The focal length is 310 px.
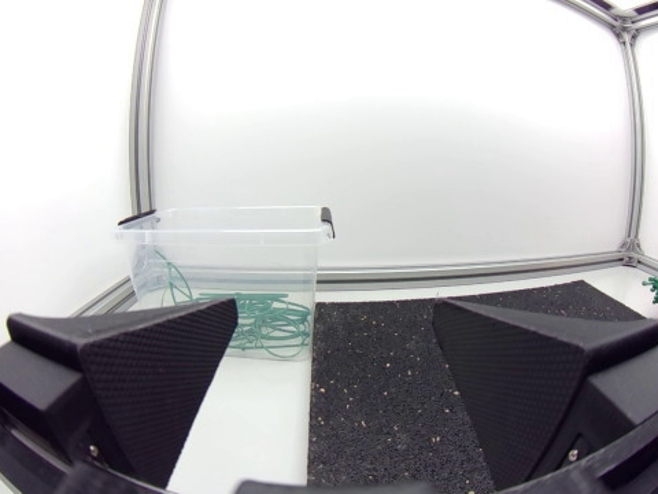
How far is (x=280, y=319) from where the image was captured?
36.4 centimetres

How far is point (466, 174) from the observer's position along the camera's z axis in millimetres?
609

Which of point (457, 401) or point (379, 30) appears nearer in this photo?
point (457, 401)

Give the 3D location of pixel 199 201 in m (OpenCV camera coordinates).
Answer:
(-0.273, -0.093, 0.610)

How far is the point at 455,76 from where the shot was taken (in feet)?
1.81

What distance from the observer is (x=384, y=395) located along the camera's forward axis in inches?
11.76

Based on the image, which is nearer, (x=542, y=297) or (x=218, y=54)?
(x=542, y=297)

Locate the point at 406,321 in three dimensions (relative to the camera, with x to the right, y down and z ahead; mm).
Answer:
(117, 115, 454)

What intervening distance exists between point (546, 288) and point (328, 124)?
0.56m

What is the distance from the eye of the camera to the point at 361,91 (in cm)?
56.0

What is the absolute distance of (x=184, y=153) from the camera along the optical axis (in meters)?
0.58

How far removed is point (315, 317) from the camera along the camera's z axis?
474mm

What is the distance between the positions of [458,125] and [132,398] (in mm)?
680

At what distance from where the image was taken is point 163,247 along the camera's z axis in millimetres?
327

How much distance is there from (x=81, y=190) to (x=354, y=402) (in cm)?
51.3

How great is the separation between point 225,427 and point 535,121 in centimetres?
82.0

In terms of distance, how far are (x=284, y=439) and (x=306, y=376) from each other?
10.4 centimetres

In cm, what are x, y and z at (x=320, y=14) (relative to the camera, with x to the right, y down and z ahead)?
(-2.1, -47.7, 51.1)

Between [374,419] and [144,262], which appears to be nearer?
[374,419]

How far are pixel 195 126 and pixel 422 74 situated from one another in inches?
19.17

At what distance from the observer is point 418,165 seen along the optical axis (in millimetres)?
602

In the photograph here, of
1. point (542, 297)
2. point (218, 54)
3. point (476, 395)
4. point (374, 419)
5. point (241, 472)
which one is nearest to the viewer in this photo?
point (476, 395)

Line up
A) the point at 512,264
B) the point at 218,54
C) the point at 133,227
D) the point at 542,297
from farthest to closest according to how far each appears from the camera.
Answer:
the point at 512,264
the point at 218,54
the point at 542,297
the point at 133,227
